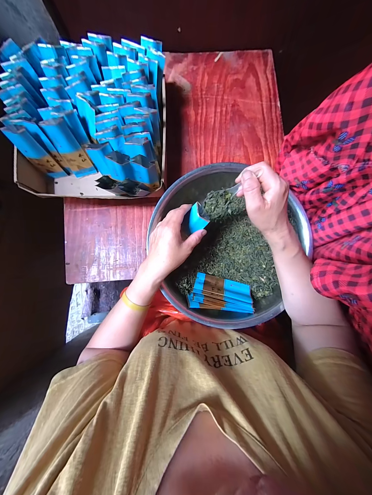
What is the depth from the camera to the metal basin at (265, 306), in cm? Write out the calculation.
Edge pixels: (229, 162), (229, 329)
Real size parallel to the image plane ~ 38.8 cm
Size in the image = 329 - 162 = 167 px
Focal length ~ 170 px
Distance = focal length * real size / size in the image = 170 * 38.8 / 167 = 39.5 cm
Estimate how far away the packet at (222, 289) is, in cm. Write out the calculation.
Edge pixels: (194, 282), (251, 296)
Real size parallel to the image plane ~ 13.4 cm
Size in the image = sqrt((251 - 194)**2 + (296 - 282)**2) = 59 px
Distance = focal length * real size / size in the image = 170 * 13.4 / 59 = 38.6 cm
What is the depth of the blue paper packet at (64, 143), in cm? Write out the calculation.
Edge pixels: (49, 119), (87, 175)
Real size parallel to the image plane ~ 15.7 cm
Size in the image = sqrt((87 - 49)**2 + (175 - 119)**2) = 68 px
Distance = focal length * real size / size in the image = 170 * 15.7 / 68 = 39.2 cm
